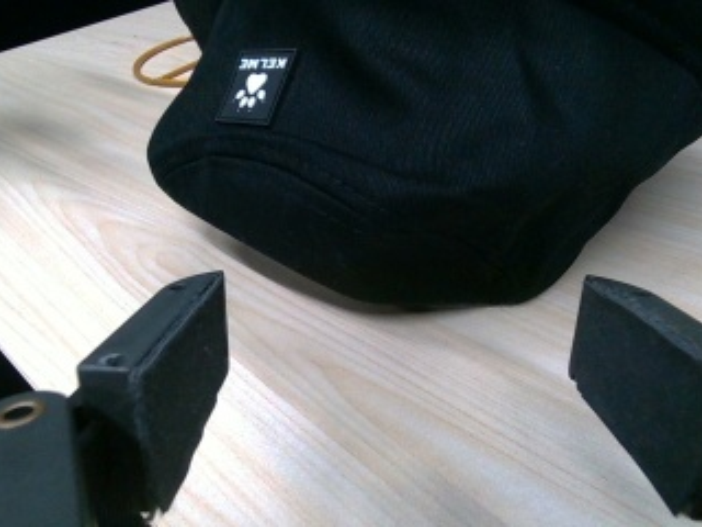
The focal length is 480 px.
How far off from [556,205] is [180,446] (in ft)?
0.423

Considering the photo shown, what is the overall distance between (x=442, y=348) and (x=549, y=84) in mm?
90

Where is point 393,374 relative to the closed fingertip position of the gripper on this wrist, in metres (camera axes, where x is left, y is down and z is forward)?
(-0.005, 0.031, 0.047)

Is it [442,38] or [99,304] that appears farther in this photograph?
[99,304]

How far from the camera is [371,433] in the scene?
0.144 m

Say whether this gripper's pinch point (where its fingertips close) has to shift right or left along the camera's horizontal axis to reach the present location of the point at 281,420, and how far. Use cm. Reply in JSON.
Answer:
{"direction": "left", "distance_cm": 3.1}

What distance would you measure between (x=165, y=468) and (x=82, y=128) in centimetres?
35.6

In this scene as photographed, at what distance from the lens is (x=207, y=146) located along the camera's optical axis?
0.175 metres

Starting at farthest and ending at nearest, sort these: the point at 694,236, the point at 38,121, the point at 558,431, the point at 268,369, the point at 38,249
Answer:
the point at 38,121 → the point at 38,249 → the point at 694,236 → the point at 268,369 → the point at 558,431

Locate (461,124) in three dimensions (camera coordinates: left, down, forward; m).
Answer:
(-0.033, -0.042, 0.142)

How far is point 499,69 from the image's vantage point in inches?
5.55

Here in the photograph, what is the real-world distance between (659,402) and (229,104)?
0.160m

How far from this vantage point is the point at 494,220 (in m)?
0.148

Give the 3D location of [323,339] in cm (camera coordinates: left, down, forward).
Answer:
(1.0, 2.8, 17.5)

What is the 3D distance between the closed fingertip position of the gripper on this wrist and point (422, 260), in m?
0.050

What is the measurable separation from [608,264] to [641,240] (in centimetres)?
2.2

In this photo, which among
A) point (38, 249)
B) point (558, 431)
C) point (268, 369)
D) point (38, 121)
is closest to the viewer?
point (558, 431)

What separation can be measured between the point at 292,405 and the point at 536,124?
4.51 inches

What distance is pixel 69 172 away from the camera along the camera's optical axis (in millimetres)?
298

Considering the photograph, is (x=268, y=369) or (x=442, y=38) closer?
(x=442, y=38)

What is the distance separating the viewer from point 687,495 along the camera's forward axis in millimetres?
70

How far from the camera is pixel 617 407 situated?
0.283 feet

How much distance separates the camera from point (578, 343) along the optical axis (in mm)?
100

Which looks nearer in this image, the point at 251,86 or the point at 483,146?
the point at 483,146

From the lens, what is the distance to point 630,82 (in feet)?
0.465

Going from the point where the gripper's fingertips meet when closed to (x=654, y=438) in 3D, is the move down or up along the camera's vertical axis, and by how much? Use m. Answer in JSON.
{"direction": "down", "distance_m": 0.022}

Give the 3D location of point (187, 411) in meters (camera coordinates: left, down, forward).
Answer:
(0.026, 0.023, 0.074)
